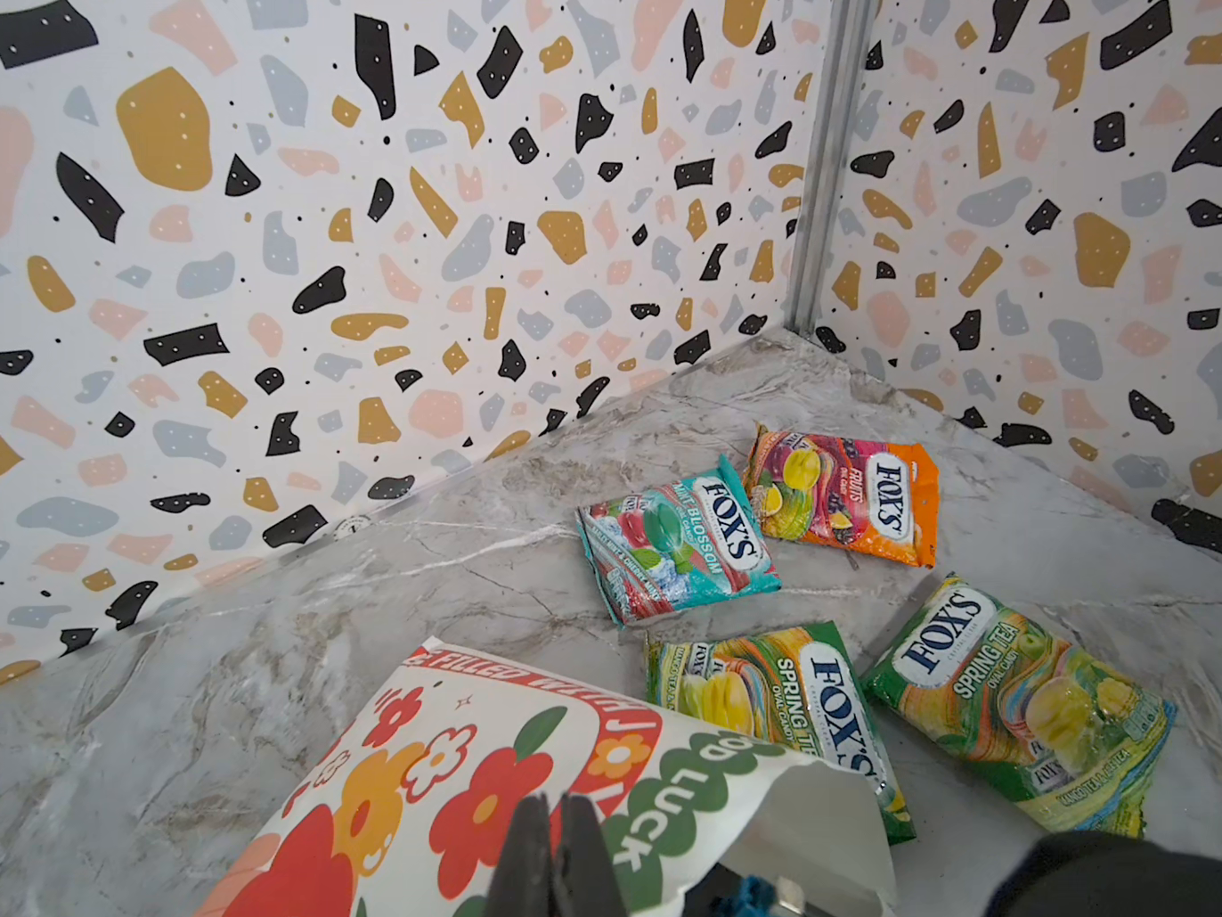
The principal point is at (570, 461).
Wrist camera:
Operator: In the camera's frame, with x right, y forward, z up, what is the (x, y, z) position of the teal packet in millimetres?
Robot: (93, 485, -40)
